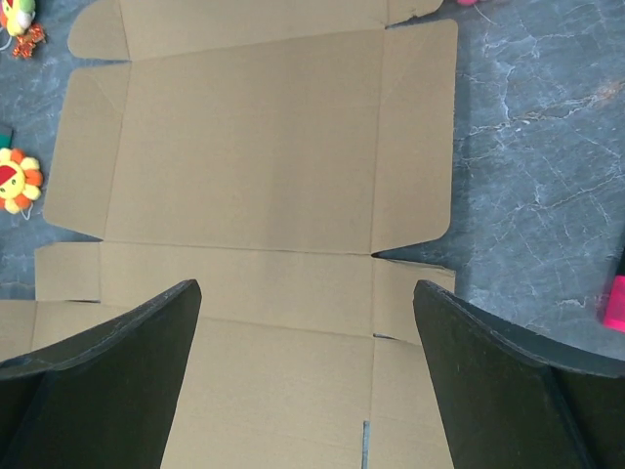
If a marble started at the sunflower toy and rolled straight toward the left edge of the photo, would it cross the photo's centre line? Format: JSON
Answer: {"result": "no"}
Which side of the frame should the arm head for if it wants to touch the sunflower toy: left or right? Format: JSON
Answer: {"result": "left"}
